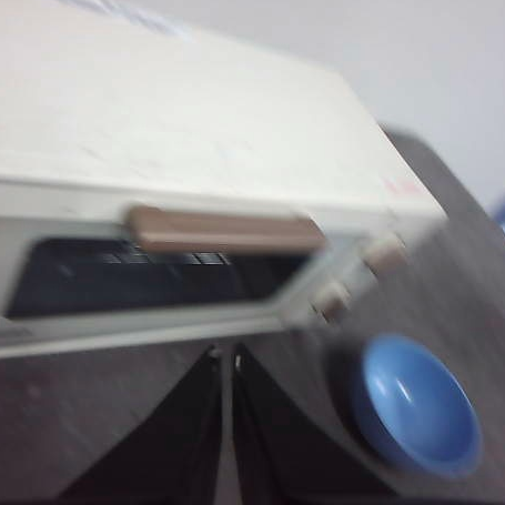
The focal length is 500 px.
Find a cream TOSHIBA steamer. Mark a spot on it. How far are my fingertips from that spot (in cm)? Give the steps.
Where the fingertips would meet: at (231, 360), depth ≈ 12.3 cm
Cream TOSHIBA steamer: at (138, 178), depth ≈ 26.5 cm
Forward = object depth - fingertip depth = 26.5 - 12.3 = 14.2 cm
Right of the fingertips ≈ -4.8 cm
Down from the fingertips ≈ -6.2 cm
Straight-line distance = √(forward² + right² + down²) = √(14.2² + (-4.8)² + (-6.2)²) = 16.2 cm
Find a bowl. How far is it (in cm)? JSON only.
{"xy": [414, 415], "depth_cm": 53.1}
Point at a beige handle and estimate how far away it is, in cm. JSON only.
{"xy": [160, 230], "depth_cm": 26.7}
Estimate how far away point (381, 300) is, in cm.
65.7
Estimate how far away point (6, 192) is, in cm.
23.4
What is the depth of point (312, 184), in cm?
34.5
